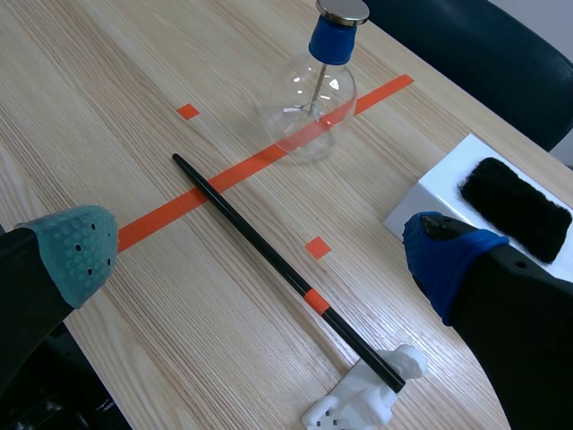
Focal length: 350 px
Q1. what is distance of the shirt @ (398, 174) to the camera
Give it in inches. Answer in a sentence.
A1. I can't spot any shirt.

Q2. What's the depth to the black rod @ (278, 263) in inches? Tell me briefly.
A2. 12.0 inches or so.

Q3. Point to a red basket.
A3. I can't find the red basket in this picture.

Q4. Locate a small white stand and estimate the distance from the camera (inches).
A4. (363, 398), 9.2 inches

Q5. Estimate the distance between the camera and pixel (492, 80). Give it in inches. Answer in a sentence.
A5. I'd say 22.1 inches.

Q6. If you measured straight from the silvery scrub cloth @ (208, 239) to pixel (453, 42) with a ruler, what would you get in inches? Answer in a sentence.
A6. I can't tell, because I don't see any silvery scrub cloth.

